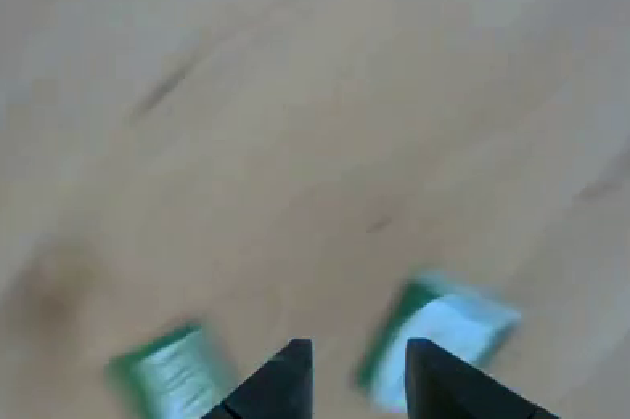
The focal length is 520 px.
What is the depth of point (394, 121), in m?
0.185
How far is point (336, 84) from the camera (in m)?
0.184
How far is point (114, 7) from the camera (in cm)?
18.1
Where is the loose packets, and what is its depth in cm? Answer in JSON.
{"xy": [166, 376], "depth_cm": 19.7}
